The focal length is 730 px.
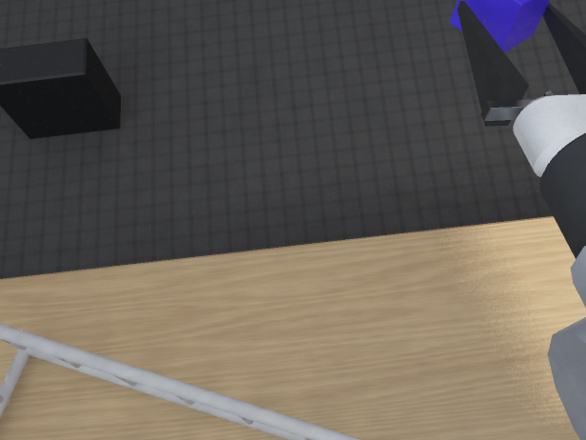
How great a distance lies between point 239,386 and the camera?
23.88 inches

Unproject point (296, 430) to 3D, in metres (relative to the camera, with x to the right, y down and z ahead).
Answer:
(0.002, 0.143, 0.502)

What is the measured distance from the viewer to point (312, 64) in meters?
1.67

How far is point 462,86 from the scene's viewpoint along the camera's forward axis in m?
1.61

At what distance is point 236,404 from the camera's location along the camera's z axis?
0.51 metres

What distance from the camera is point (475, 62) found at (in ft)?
1.36

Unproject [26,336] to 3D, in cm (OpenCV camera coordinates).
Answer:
(-19.6, 8.5, 54.6)

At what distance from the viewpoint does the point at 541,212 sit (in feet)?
4.85

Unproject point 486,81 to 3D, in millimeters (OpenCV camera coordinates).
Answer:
(107, -76, 398)

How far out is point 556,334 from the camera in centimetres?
31.1

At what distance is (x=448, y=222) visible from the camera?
58.71 inches

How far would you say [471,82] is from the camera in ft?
5.28
